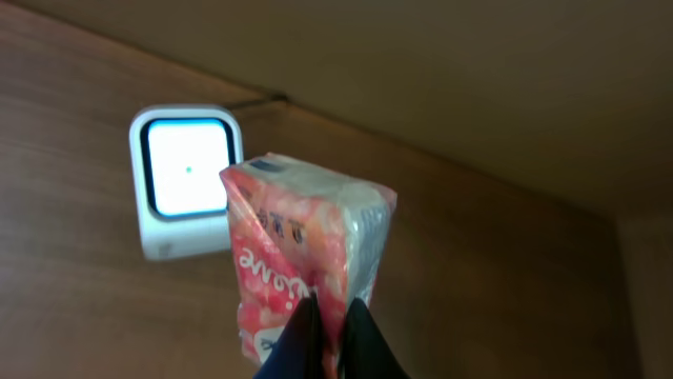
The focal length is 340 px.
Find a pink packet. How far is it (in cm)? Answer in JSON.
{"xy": [309, 214], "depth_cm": 8.3}
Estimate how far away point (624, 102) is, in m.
0.347
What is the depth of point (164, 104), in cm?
36.8
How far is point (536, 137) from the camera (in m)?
0.424
